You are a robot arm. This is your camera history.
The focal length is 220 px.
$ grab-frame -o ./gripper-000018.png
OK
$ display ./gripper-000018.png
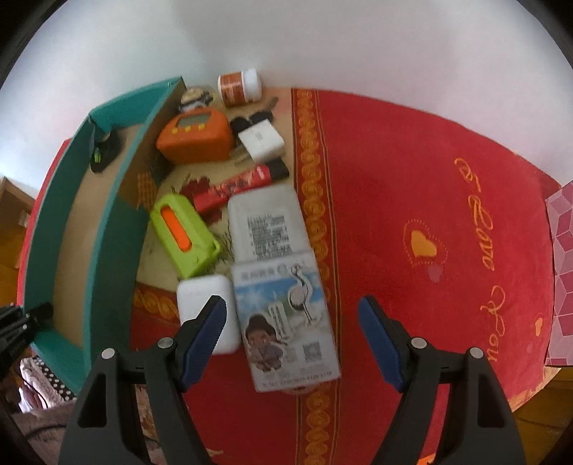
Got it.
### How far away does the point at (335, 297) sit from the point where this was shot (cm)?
about 15.2 cm

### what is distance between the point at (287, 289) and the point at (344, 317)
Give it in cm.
about 4.9 cm

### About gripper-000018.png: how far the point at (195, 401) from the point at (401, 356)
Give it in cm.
about 15.9 cm

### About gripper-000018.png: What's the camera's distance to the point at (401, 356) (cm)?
about 6.1 cm

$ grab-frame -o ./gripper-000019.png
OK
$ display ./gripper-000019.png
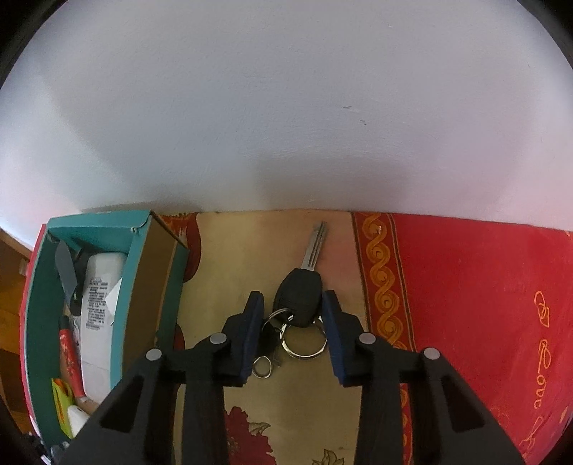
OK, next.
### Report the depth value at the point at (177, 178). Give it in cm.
about 12.3 cm

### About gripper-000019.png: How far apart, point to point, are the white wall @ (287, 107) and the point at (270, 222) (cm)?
about 7.3 cm

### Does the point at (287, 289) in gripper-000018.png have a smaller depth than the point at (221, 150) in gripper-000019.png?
nope

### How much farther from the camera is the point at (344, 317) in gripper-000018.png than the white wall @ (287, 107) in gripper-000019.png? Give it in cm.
6.8 cm

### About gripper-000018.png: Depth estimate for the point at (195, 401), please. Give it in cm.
about 12.8 cm

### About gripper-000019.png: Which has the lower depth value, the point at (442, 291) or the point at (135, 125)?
the point at (135, 125)

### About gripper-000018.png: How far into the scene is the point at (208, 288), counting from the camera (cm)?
about 13.7 cm

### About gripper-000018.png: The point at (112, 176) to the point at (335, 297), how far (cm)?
about 27.5 cm

